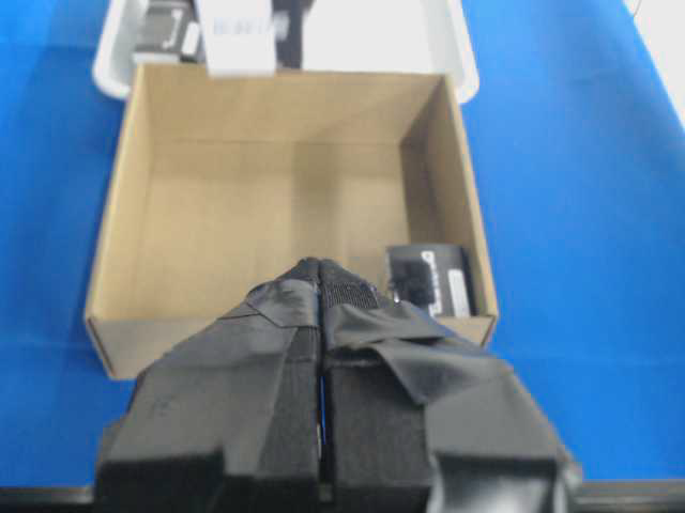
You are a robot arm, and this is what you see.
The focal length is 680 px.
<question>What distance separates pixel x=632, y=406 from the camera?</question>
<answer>approximately 417mm</answer>
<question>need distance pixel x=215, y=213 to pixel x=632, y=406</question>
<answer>approximately 300mm</answer>
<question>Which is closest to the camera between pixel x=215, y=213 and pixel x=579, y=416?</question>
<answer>pixel x=579, y=416</answer>
